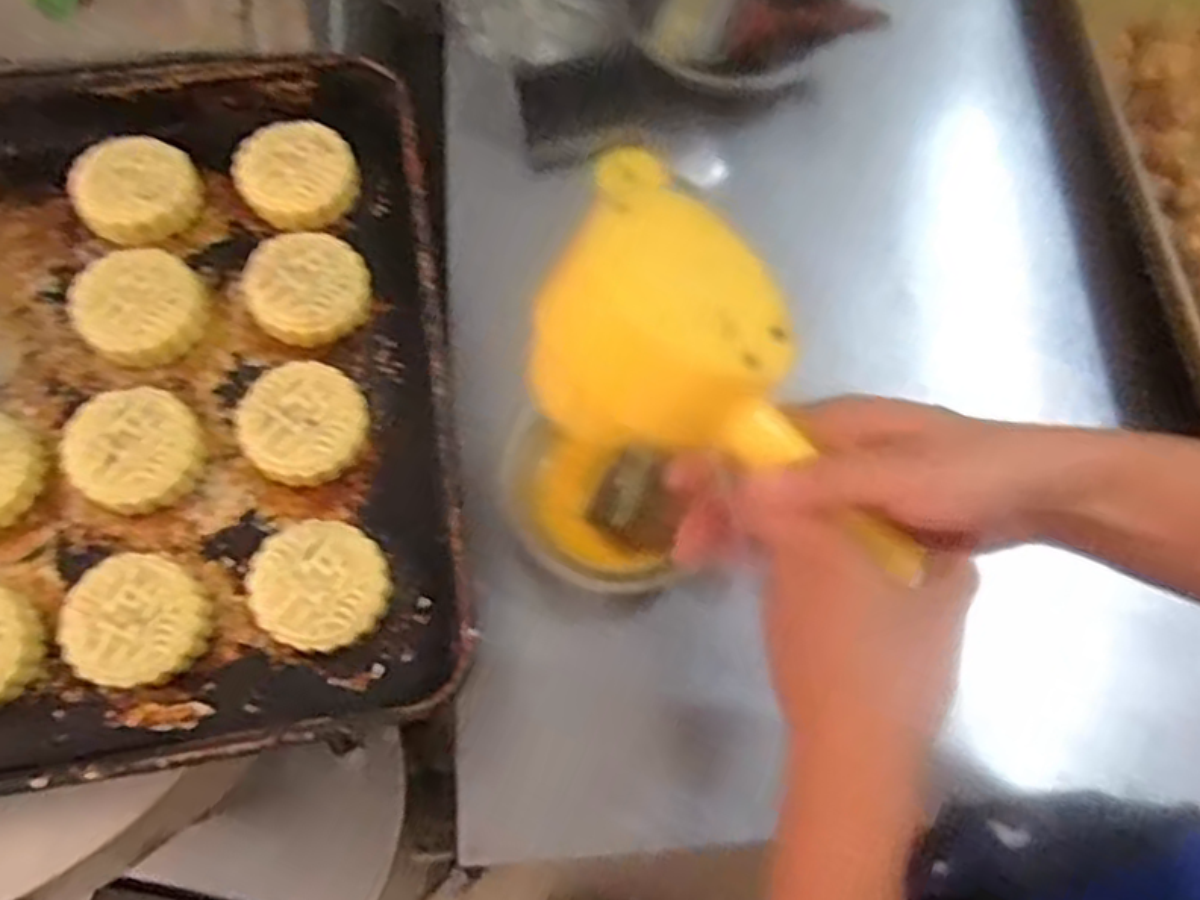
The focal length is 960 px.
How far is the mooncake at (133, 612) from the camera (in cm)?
49.8
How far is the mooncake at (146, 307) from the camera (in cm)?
55.5
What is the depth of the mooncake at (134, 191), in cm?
58.0
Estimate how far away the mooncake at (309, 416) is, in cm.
53.5
